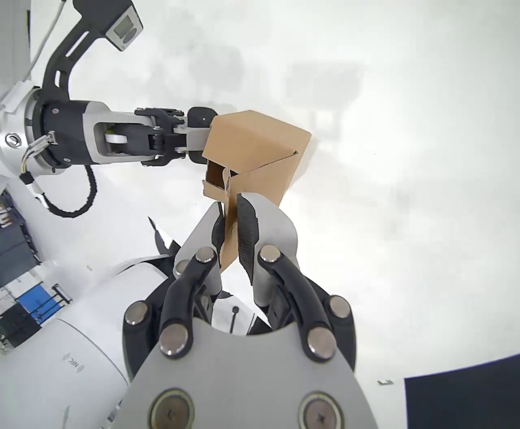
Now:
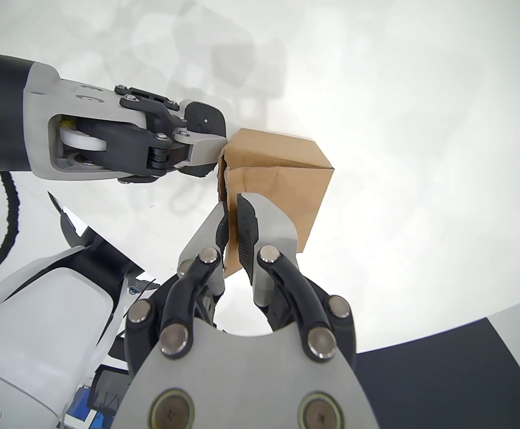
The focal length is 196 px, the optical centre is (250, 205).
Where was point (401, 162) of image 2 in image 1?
[413, 109]
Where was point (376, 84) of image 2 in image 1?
[352, 39]
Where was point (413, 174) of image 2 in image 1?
[433, 120]
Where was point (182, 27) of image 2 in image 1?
[191, 58]
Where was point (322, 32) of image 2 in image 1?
[287, 17]
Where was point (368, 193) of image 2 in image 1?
[384, 155]
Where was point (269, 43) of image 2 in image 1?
[249, 45]
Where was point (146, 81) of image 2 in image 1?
[178, 105]
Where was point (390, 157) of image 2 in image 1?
[396, 108]
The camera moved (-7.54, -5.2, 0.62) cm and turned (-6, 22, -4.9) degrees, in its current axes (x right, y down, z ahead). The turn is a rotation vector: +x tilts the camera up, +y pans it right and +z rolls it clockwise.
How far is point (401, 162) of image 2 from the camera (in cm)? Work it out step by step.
Same point in image 1: (413, 109)
Lens distortion: too large to triangulate
Estimated depth ≈ 19.8 cm
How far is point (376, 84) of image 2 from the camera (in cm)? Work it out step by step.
Same point in image 1: (352, 39)
Lens distortion: too large to triangulate
Estimated depth ≈ 16.8 cm
